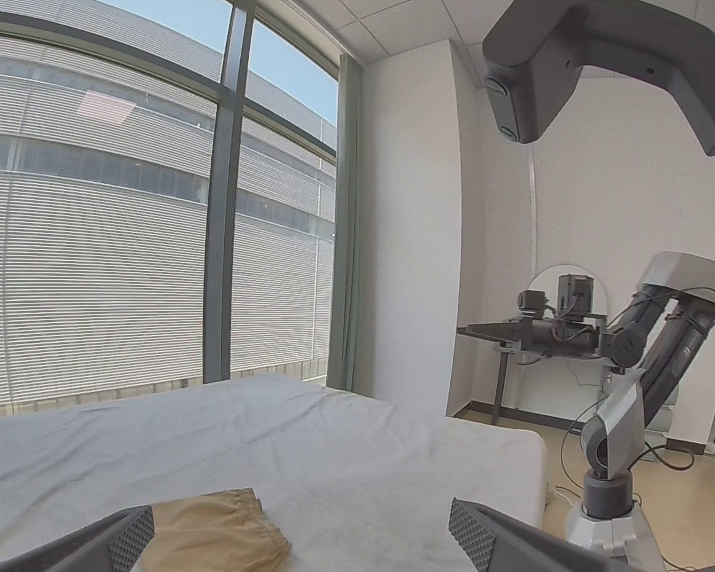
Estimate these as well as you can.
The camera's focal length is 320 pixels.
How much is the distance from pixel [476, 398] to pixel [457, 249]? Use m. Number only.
1.30
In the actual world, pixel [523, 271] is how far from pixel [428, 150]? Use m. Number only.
1.21
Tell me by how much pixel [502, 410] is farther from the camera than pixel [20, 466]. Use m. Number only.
2.11
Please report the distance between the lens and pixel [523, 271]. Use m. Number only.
2.56
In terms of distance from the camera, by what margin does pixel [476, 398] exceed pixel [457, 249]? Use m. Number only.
0.44
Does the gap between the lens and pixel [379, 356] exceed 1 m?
Yes.
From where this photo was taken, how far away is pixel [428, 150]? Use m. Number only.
2.28
